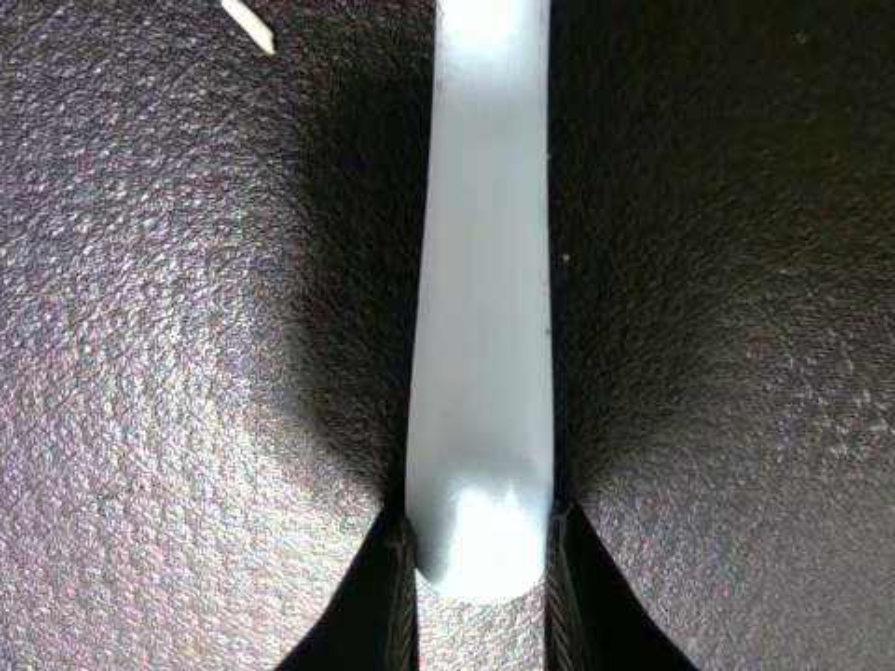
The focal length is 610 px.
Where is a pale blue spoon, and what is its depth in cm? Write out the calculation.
Location: (483, 280)
Endpoints: (418, 302), (549, 302)
Apparent size = 549 - 418 = 131 px
Physical size: about 1.8 cm
Distance = focal length * physical size / apparent size = 610 * 1.8 / 131 = 8.4 cm
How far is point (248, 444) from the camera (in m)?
0.091
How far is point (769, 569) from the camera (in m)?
0.105
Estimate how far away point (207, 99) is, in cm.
7.3
